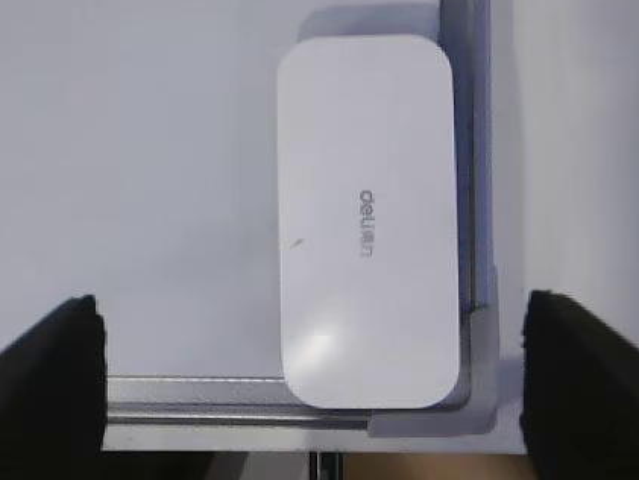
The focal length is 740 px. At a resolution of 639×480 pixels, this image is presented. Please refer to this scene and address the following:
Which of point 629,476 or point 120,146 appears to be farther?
point 120,146

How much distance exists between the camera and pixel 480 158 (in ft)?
0.935

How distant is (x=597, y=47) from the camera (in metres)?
0.286

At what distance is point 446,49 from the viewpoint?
0.286 meters

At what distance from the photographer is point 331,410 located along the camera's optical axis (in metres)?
0.294

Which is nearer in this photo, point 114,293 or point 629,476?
point 629,476

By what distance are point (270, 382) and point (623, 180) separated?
0.158m

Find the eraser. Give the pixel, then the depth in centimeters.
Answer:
(369, 242), 26.2 centimeters

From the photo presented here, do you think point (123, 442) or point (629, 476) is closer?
point (629, 476)

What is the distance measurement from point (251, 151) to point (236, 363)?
0.084m

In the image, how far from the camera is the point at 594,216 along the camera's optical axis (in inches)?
11.48

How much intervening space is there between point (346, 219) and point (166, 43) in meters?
0.103

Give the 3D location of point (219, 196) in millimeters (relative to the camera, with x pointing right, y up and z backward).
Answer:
(-40, 17, -293)

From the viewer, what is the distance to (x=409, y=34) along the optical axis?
0.286m

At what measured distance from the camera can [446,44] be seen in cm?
28.6

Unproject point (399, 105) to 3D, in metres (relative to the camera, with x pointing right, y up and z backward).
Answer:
(0.029, 0.048, -0.262)

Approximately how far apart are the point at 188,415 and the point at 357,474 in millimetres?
70

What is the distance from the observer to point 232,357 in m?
0.297
